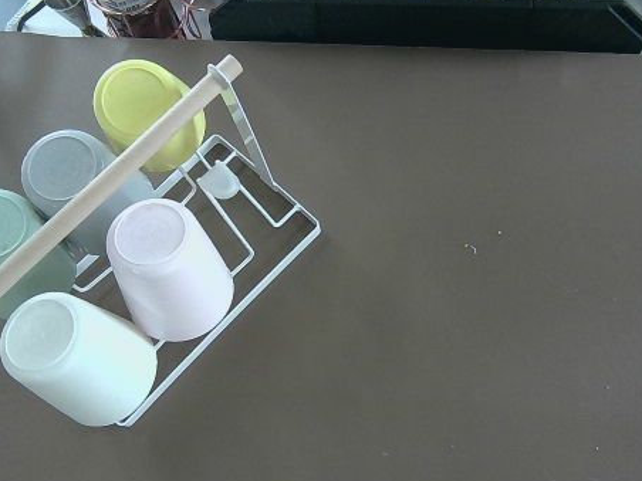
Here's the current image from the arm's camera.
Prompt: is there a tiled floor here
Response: No.

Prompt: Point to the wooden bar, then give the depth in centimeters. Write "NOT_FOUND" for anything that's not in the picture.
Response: (83, 200), 40 cm

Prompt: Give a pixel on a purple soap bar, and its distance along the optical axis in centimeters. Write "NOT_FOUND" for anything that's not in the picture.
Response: NOT_FOUND

